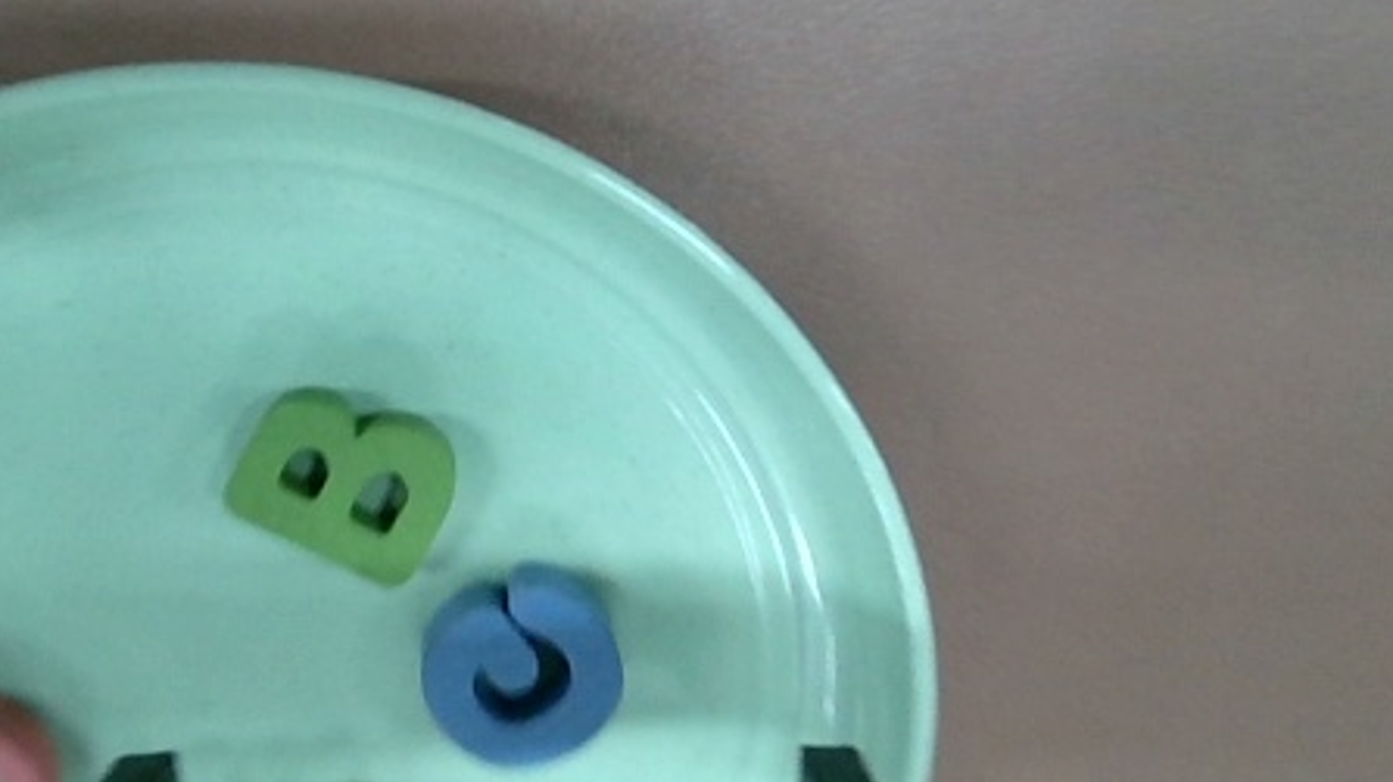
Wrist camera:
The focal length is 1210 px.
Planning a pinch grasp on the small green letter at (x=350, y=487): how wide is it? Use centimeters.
3.0 cm.
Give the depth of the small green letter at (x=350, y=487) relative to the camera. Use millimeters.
177 mm.
